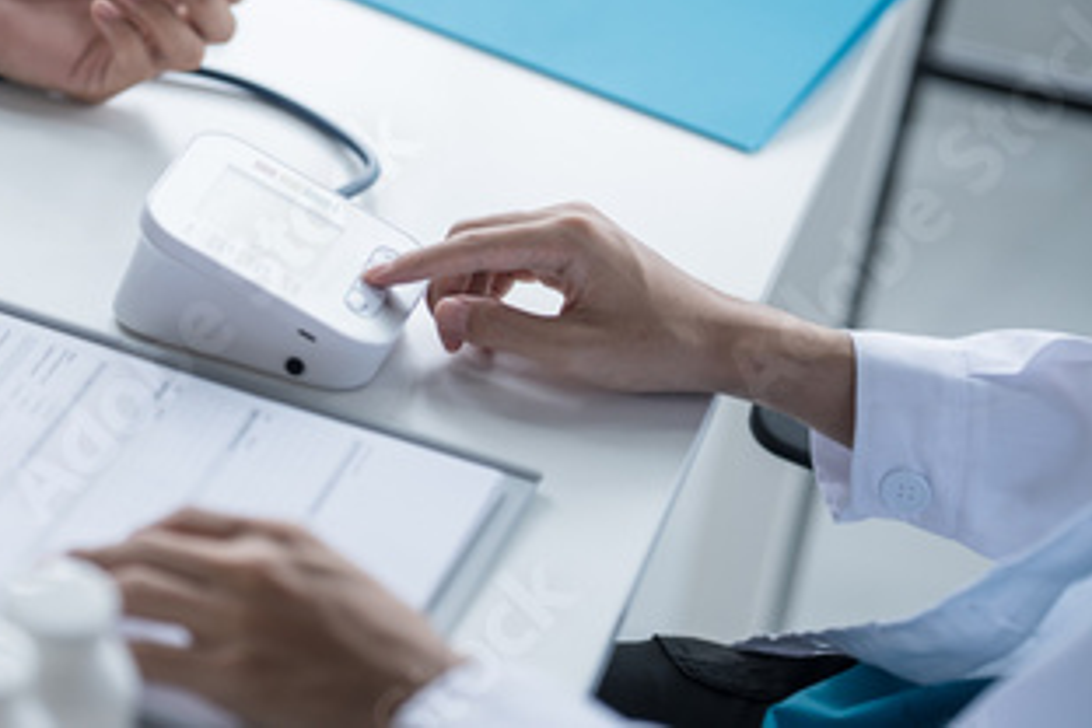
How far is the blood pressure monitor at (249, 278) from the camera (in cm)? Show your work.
Edges: (140, 216), (415, 309)
Physical size ≈ 14.6 cm
Size in pixels = √((415 - 140)² + (309 - 216)²) = 290 px
Focal length ≈ 1920 px
Depth = focal length · physical size / size in pixels = 1920 · 14.6 / 290 = 96.7 cm
